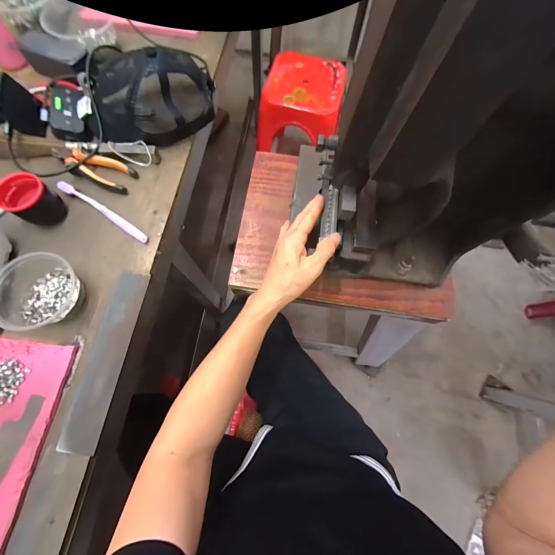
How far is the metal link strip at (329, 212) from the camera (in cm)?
34.6
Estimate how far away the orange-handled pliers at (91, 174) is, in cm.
44.4
